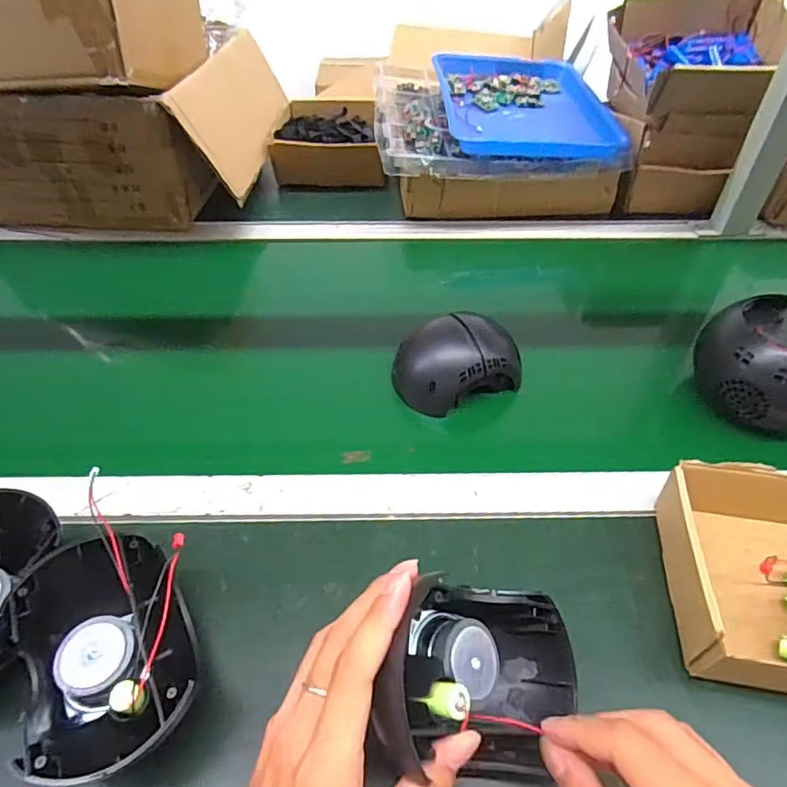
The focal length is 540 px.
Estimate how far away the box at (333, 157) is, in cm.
91.0
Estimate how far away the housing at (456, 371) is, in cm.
52.4
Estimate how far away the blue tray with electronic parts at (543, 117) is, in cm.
83.5
